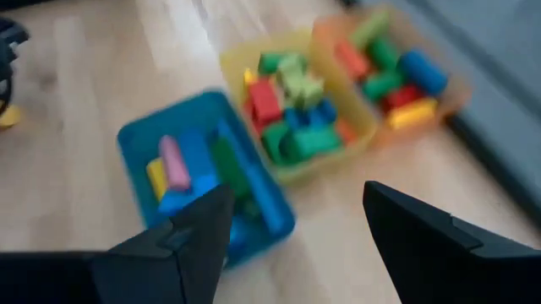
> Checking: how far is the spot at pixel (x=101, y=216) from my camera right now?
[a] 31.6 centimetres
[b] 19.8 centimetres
[a]
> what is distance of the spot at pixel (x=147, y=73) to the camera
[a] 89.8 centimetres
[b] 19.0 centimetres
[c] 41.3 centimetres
[c]
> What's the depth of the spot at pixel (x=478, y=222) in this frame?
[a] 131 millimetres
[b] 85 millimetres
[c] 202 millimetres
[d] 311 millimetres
[d]
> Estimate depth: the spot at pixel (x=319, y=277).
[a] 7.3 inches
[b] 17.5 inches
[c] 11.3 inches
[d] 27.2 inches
[c]
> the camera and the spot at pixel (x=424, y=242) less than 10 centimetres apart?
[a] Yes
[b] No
[a]
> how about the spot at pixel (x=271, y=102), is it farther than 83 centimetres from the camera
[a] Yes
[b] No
[b]
